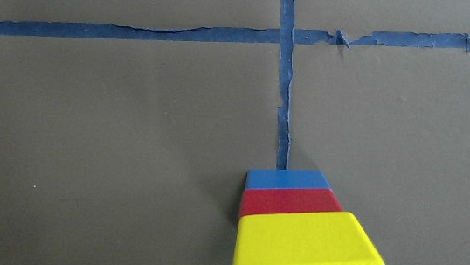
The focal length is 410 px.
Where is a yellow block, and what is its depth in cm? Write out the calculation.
Position in the image: (339, 253)
Edges: (235, 251), (377, 251)
Size in pixels = 377 − 235 = 142 px
Real size ≈ 5.4 cm
Distance = focal length × real size / size in pixels = 410 × 5.4 / 142 = 15.6 cm
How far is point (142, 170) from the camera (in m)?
0.27
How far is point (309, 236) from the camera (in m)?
0.16
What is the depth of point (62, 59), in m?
0.27
